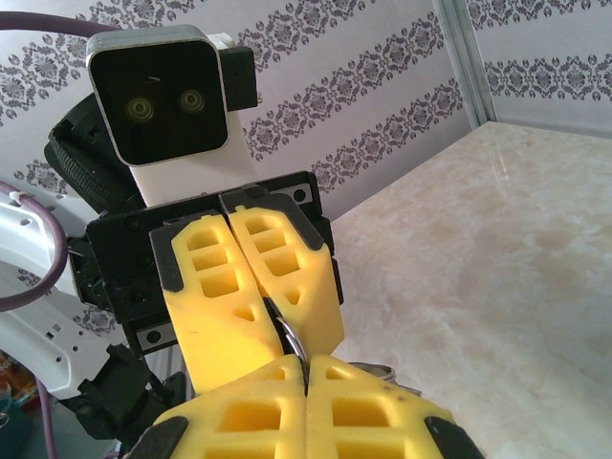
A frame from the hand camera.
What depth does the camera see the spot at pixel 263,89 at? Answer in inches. 26.7 in
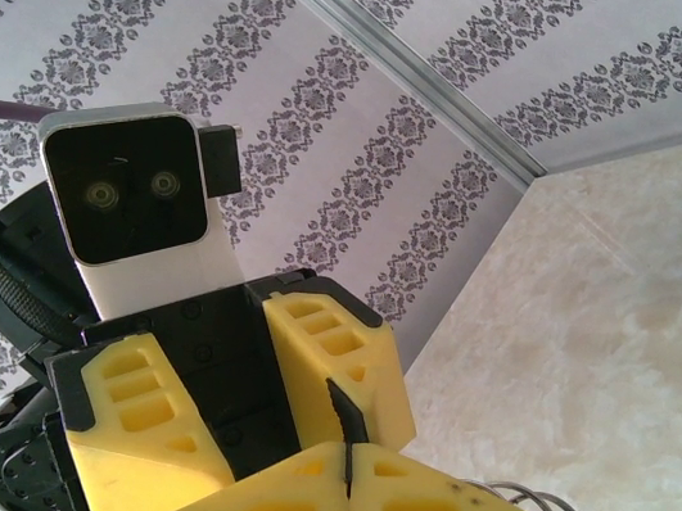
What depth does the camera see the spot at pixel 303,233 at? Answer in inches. 29.5 in
